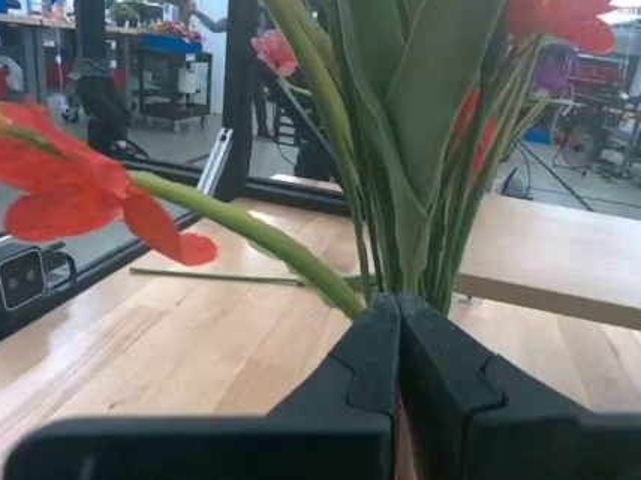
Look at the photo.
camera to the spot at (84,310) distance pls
43.4 cm
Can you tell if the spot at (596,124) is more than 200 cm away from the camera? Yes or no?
yes
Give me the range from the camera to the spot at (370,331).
8.4 cm
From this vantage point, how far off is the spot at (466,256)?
26.0 cm
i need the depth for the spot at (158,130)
395.5 cm
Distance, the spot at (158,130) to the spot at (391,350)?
418.9 cm
